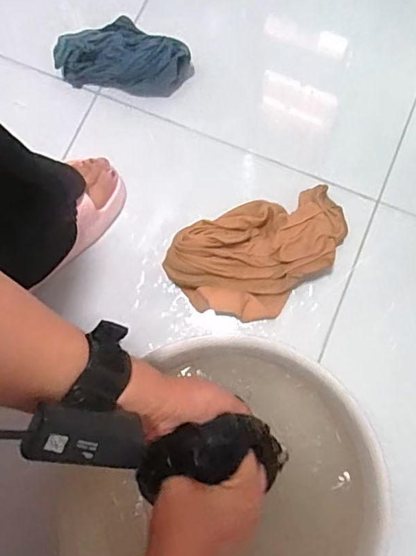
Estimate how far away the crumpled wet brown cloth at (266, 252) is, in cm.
59.7
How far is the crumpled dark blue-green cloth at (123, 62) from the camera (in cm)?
65.3
